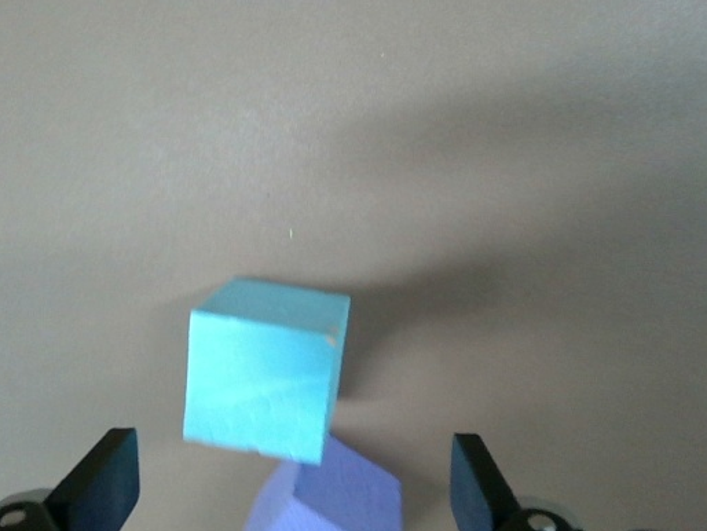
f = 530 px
Give the depth of the surface at (185,22) relative to the camera. [m] 0.245 metres.
camera to the surface at (593,30) distance pls
[m] 0.234 metres.
How much distance separates the camera from the surface at (655,356) in m? 0.266 metres.
